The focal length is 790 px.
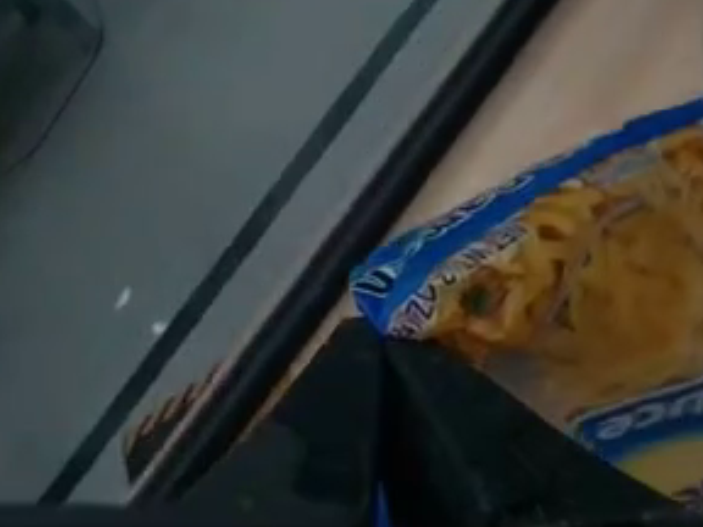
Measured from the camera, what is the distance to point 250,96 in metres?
1.990

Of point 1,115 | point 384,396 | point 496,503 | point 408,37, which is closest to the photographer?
point 496,503

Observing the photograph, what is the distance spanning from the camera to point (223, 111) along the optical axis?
2.010 metres

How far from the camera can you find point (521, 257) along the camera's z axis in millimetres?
105

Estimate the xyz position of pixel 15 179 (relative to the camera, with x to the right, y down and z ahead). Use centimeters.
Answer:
(-102.8, -25.8, 236.1)

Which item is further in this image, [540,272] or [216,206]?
[216,206]

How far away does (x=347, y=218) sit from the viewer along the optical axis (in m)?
0.446

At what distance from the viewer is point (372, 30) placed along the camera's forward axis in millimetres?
1886

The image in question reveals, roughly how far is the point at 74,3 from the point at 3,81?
1.257 ft

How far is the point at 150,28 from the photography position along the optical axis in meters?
2.395

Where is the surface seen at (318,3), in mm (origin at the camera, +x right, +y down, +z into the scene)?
(-88, -685, 2046)

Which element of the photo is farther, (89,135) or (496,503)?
(89,135)

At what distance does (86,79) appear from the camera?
2456 mm

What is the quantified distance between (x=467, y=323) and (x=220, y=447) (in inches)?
14.05

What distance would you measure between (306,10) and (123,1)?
0.863 m

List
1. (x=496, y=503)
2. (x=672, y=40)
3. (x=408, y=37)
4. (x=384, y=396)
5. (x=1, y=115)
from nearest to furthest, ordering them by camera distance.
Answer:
(x=496, y=503) < (x=384, y=396) < (x=672, y=40) < (x=408, y=37) < (x=1, y=115)

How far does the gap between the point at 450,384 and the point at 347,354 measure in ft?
0.045

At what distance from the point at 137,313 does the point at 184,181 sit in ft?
1.183

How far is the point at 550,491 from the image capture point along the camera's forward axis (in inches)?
2.48

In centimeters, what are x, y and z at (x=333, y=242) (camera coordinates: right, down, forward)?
(-1.1, -1.2, 44.4)

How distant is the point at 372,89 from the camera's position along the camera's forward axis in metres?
1.788

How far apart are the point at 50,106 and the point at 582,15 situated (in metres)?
2.348

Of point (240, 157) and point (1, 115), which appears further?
point (1, 115)
